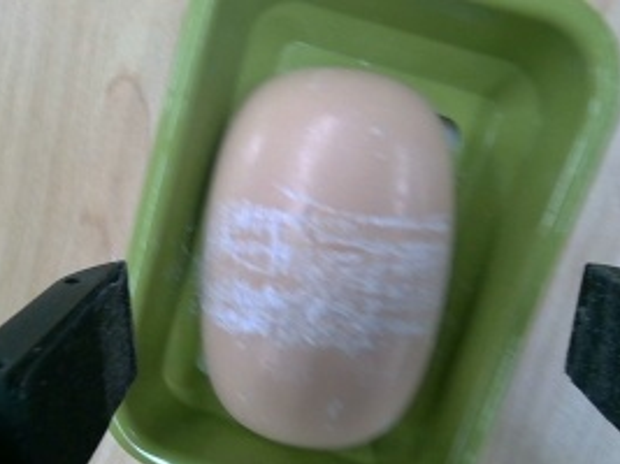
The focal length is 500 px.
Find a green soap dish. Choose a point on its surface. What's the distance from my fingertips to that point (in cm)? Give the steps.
Where the fingertips would meet: pixel (345, 307), depth ≈ 11.2 cm
Green soap dish: pixel (509, 63), depth ≈ 11.1 cm
Forward = object depth - fingertip depth = 11.1 - 11.2 = -0.1 cm
Right of the fingertips ≈ 3.7 cm
Down from the fingertips ≈ -5.4 cm
Total distance = sqrt(forward^2 + right^2 + down^2) = sqrt((-0.1)^2 + 3.7^2 + (-5.4)^2) = 6.5 cm
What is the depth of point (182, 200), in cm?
11.9
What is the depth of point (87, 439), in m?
0.077
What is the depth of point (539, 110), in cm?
11.3
